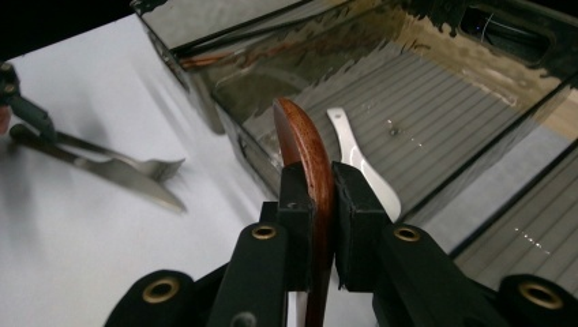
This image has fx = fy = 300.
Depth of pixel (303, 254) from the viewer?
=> 2.9 in.
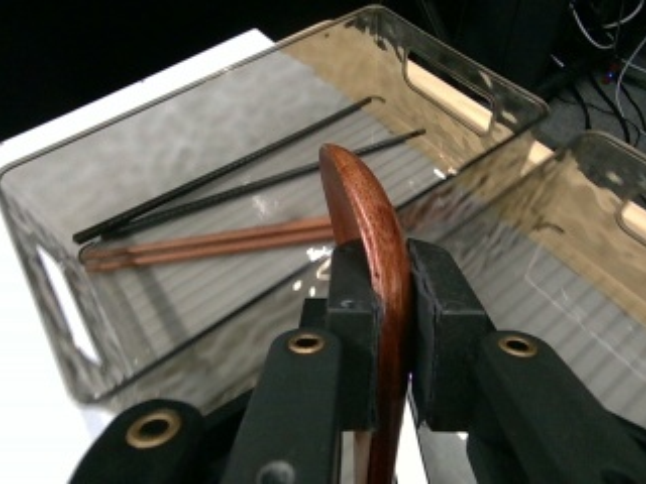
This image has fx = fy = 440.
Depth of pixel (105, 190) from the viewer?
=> 11.1 in.
